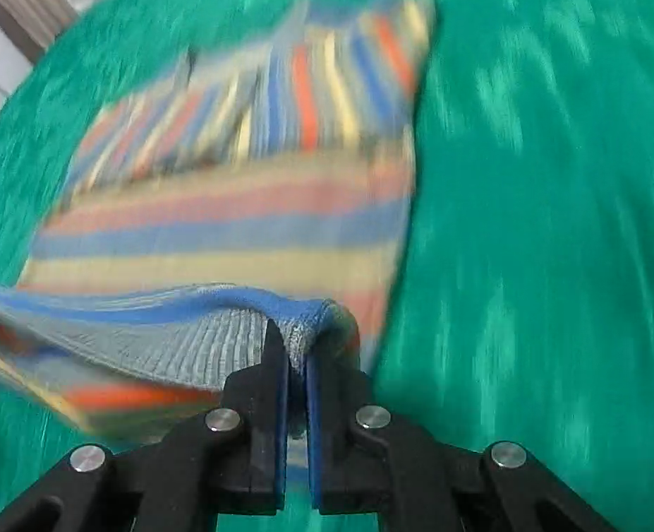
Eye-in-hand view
- distance the spot at pixel (161, 478) and the spot at pixel (323, 160)
[mm]
- 237 mm.
- Distance of the spot at pixel (540, 167) from the lens? [mm]
- 214 mm.
- Between the spot at pixel (400, 199) and the spot at pixel (323, 160), which is nearer the lens?
- The spot at pixel (400, 199).
- Which of the spot at pixel (161, 478) and the spot at pixel (57, 10) is at the front, depth-wise?
- The spot at pixel (161, 478).
- Can you measure the spot at pixel (540, 167) to the spot at pixel (350, 420)? [mm]
- 193 mm.
